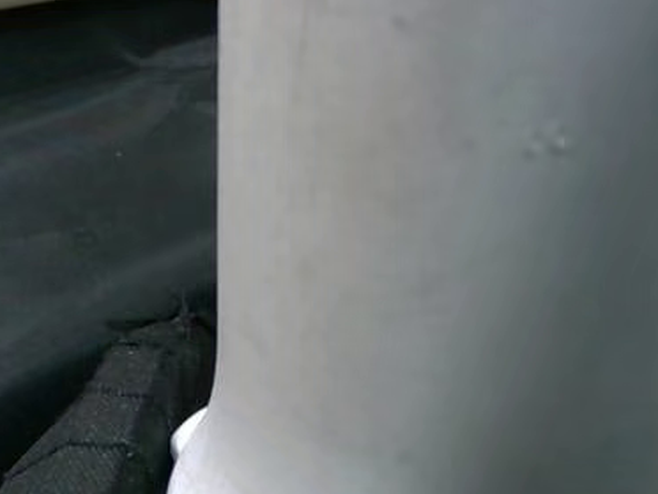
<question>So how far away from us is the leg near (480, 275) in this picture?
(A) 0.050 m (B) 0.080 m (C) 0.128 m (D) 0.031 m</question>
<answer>(A) 0.050 m</answer>
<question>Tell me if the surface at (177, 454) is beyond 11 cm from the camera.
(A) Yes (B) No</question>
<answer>(B) No</answer>
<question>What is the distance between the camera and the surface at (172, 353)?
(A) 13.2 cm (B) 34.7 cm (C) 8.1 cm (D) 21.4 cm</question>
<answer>(C) 8.1 cm</answer>
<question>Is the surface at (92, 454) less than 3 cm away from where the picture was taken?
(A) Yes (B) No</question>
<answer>(B) No</answer>
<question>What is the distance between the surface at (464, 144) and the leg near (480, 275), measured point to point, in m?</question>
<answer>0.009 m</answer>
